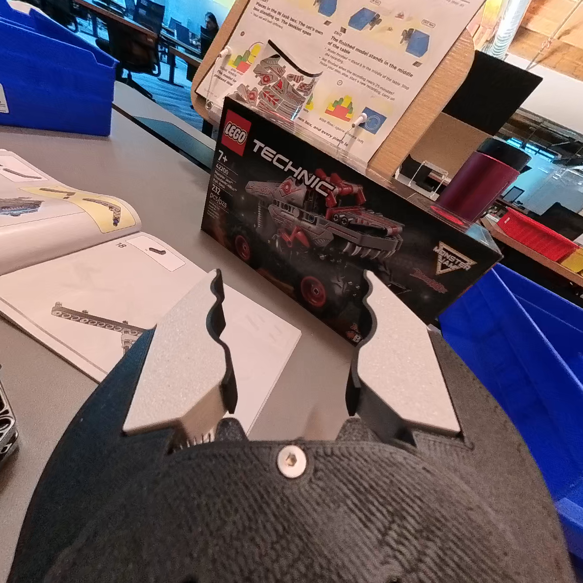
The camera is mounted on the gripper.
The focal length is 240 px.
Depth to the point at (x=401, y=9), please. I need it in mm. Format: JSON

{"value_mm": 293}

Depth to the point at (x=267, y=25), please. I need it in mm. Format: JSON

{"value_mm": 340}

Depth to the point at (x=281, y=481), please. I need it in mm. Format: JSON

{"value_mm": 47}

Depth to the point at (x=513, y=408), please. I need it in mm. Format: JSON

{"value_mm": 190}

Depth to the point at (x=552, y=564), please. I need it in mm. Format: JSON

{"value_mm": 41}

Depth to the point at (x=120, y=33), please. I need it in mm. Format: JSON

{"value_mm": 2558}

